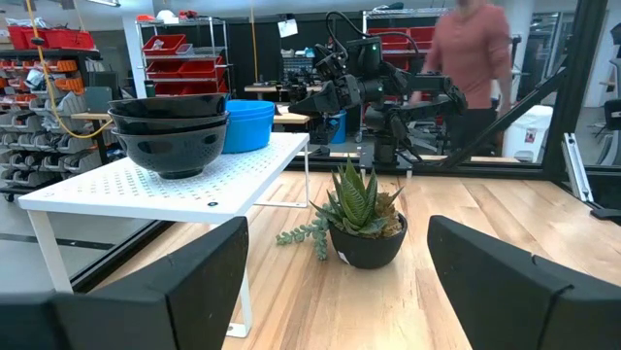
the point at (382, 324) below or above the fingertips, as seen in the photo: below
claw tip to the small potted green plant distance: 0.269m
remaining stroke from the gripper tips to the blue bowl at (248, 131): 0.343m
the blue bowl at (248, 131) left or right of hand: left
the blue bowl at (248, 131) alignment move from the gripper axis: 0.102m left and 0.034m down
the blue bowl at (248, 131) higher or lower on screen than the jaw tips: higher
